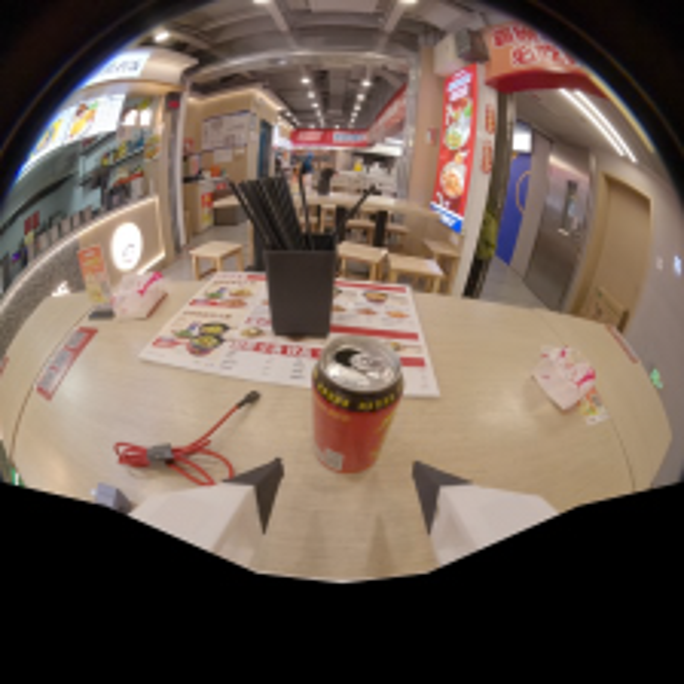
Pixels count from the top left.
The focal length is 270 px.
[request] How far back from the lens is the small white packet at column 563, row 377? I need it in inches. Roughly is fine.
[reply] 11
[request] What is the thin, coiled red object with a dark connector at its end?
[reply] It is a red cable.
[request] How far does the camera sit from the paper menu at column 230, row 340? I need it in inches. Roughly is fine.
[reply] 14
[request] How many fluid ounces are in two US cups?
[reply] There are 16 US fluid ounces in two US cups.
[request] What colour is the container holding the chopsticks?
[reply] The container is black.
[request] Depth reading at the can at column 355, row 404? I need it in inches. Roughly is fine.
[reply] 6
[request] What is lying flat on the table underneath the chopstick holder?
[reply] It is a printed menu sheet with pictures of food.
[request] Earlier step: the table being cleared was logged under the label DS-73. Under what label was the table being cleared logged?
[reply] The table was logged under the label DS-73.
